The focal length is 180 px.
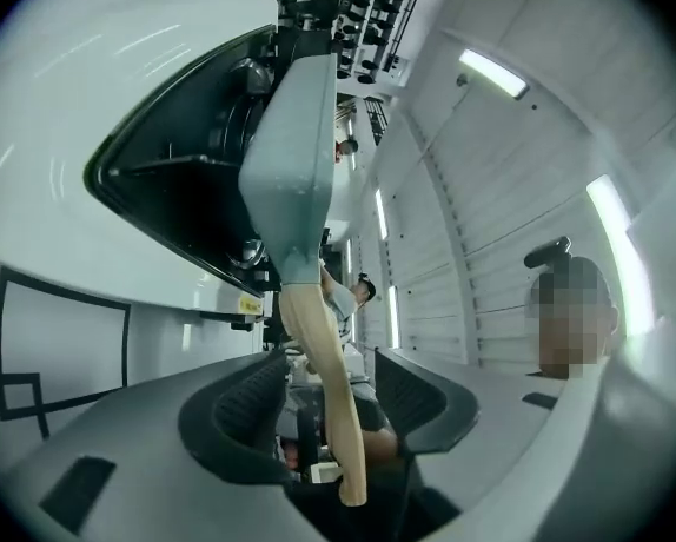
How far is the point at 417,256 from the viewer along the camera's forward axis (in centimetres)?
298.8

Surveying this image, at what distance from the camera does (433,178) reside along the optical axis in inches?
90.32

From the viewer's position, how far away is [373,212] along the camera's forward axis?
446.7 centimetres

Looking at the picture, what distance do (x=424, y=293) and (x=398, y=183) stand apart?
228.8cm

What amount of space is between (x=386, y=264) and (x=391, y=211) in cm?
123.4

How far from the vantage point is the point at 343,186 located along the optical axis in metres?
4.54

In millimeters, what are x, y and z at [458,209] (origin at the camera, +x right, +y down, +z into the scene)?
(1613, -807, 2036)

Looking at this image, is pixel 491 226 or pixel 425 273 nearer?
pixel 491 226

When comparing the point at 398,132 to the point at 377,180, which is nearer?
the point at 398,132

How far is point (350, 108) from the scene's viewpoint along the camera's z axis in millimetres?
4586

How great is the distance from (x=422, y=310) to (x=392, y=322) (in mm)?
535

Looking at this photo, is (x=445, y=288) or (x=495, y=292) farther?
(x=445, y=288)

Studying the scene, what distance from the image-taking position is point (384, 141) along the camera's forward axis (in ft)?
11.45

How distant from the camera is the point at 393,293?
3026 millimetres

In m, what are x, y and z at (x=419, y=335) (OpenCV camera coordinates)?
(1.390, 1.099, 2.806)

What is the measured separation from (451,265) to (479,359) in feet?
3.83

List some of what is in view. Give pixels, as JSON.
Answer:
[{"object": "handle", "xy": [318, 342]}]

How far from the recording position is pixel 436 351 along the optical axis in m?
2.37
